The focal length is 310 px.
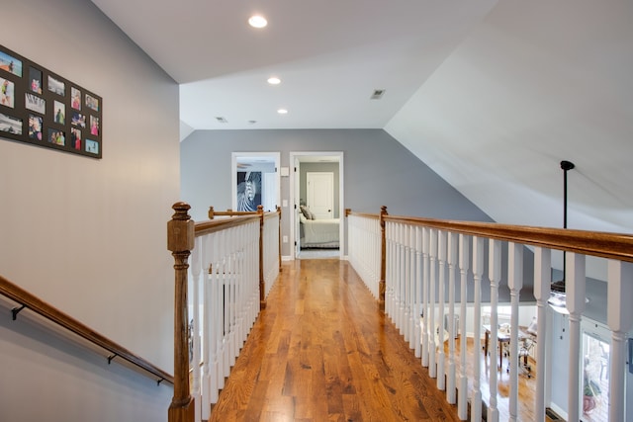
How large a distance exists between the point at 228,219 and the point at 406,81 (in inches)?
112

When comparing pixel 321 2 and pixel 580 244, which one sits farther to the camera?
pixel 321 2

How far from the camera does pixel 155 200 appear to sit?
2963 mm

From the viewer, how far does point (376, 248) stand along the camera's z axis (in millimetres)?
3211

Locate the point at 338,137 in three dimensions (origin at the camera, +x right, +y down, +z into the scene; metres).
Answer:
(0.41, -1.36, 5.73)

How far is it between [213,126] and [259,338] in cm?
431

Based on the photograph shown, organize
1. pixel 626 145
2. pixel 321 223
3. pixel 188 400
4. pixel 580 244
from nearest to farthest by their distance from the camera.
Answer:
pixel 580 244 → pixel 188 400 → pixel 626 145 → pixel 321 223

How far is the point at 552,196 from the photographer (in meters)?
3.89

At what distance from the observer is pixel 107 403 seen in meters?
2.08

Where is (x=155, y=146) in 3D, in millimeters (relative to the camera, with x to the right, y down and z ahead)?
(-1569, -628, 3016)

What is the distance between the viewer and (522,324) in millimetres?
6410

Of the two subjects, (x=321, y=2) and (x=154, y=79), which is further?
(x=154, y=79)

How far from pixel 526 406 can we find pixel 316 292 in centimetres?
355

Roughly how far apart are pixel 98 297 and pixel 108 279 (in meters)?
0.15

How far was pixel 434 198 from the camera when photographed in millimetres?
5754

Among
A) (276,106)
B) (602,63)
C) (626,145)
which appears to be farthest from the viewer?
(276,106)

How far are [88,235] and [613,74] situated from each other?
3671mm

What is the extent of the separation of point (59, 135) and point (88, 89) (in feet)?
1.51

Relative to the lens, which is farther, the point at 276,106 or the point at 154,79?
the point at 276,106

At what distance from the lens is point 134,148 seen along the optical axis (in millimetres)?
2664

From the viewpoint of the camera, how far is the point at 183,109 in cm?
448

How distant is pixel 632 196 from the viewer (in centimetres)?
298

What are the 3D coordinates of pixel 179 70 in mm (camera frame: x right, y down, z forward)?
(-1398, -1434, 3152)
